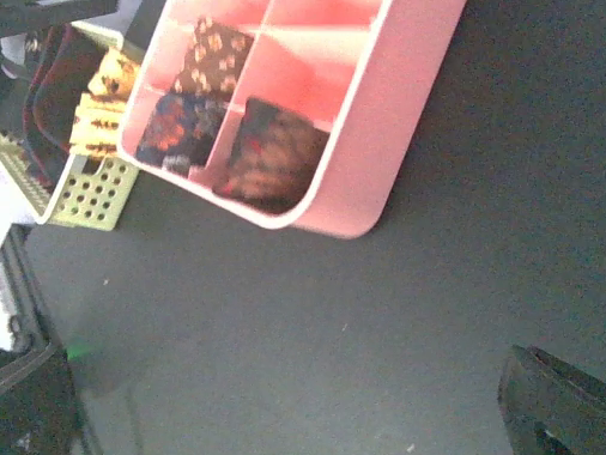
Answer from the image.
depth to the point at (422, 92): 0.291 m.
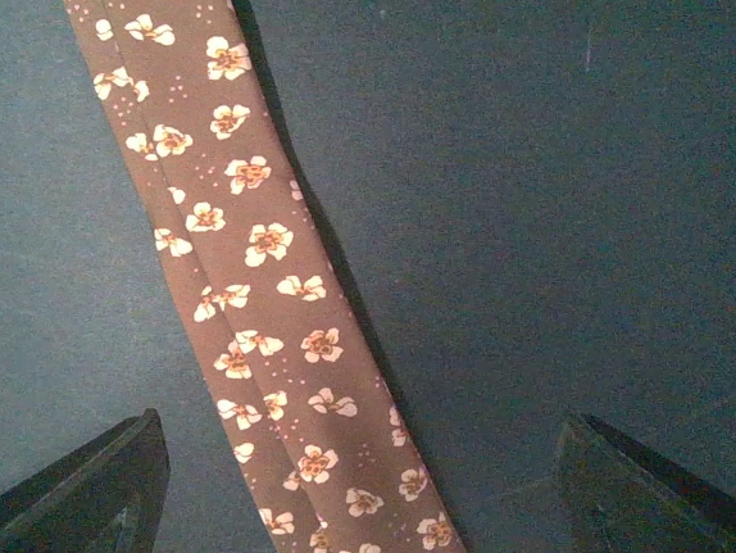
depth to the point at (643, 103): 0.135 m.
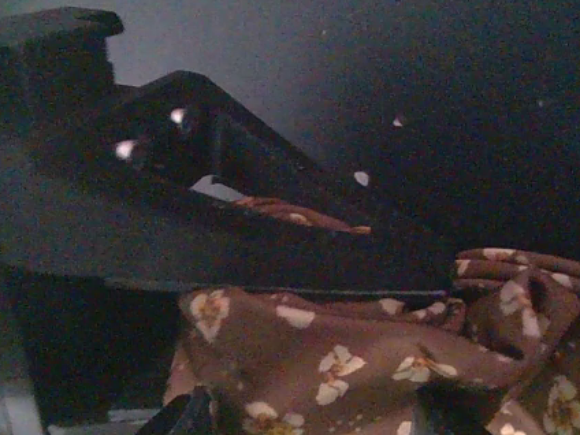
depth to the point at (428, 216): 0.114 m.
